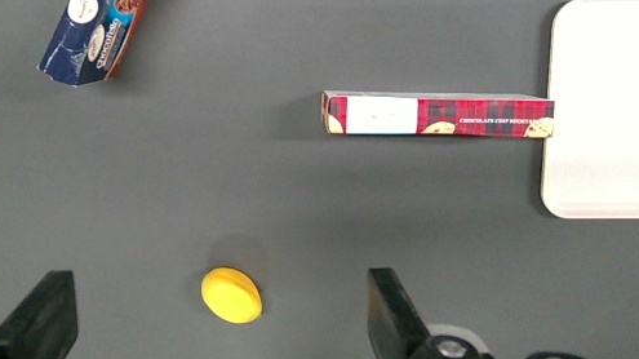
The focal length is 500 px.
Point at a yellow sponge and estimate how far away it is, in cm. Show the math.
Location: (230, 296)
Opposite edges: (200, 295), (261, 295)
Size in pixels = 261 - 200 = 61 px
Real size ≈ 7.5 cm
Distance from the camera = focal length · real size / size in pixels = 500 · 7.5 / 61 = 61.5 cm
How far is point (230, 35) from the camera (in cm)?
59.6
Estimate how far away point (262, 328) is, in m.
0.654
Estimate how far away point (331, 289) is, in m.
0.642
